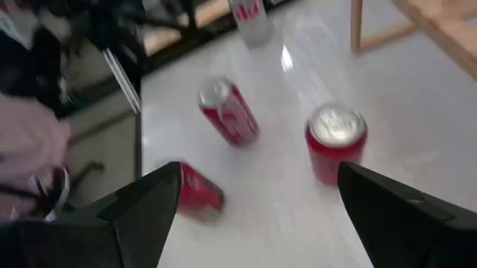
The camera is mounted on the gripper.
Q1. From this vantage point, how far off is the red cola can at x=201, y=198 (cm)? Number only.
A1. 32.8

Q2. left or right of the jaws: the canned beverage at x=337, y=129
A2. right

Q3. Q: lateral offset of the red cola can at x=201, y=198 from the end effector's fingertips. Give it in cm. Number only. Count left as positive.
A3. 6.0

Q4. Teleop check — nudging the hand 27 centimeters forward, would it still be short of the canned beverage at x=337, y=129?
A4. No.

Q5. Gripper-frame vertical error to the red cola can at x=201, y=198 (cm)? Number only. Positive means up.
A5. -14.1

